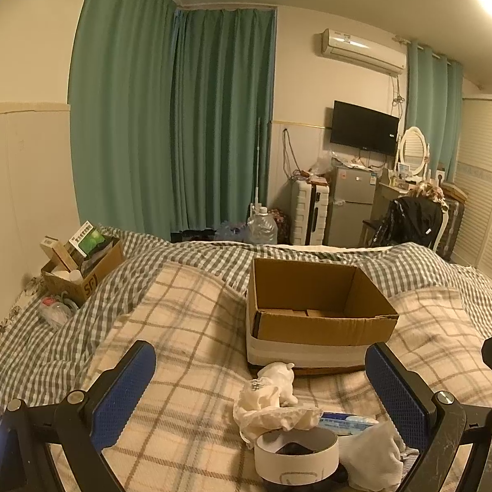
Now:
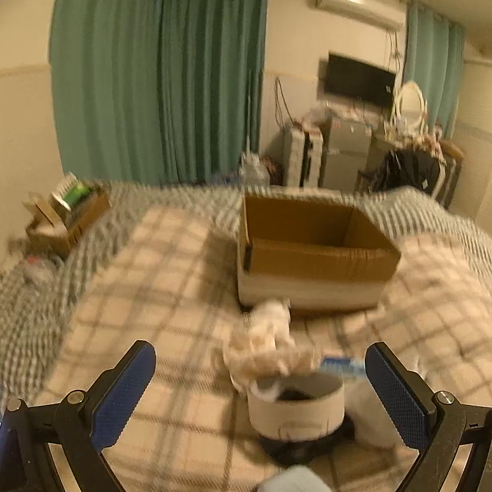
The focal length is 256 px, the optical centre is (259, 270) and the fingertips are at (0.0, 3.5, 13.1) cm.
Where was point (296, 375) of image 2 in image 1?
[297, 429]
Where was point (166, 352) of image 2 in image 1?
[182, 407]
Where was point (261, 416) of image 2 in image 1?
[265, 465]
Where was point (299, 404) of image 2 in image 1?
[298, 456]
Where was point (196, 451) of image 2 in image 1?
out of view
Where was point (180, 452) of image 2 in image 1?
out of view
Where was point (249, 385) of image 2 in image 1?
[256, 439]
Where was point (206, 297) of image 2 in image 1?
[218, 356]
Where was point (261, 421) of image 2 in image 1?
[265, 470]
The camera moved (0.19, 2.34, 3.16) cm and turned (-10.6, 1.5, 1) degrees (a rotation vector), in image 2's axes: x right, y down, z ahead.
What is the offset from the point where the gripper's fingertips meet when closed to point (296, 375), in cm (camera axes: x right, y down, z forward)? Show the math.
Match in image 1: (297, 429)
Lens distortion: too large to triangulate
Depth ~ 20.4 cm
Right of the camera ~ 3.1 cm
Down from the camera ~ 9.0 cm
Offset = (right, down, depth) - fingertips = (3.1, 9.0, 20.4) - (0.0, 3.5, 13.1) = (3.1, 5.5, 7.3) cm
Between the fingers? no
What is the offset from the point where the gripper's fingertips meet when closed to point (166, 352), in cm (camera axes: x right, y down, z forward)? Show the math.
Match in image 1: (182, 407)
Lens distortion: too large to triangulate
Depth ~ 22.9 cm
Right of the camera ~ -9.1 cm
Down from the camera ~ 8.0 cm
Offset = (right, down, depth) - fingertips = (-9.1, 8.0, 22.9) - (0.0, 3.5, 13.1) = (-9.1, 4.5, 9.8) cm
Between the fingers? no
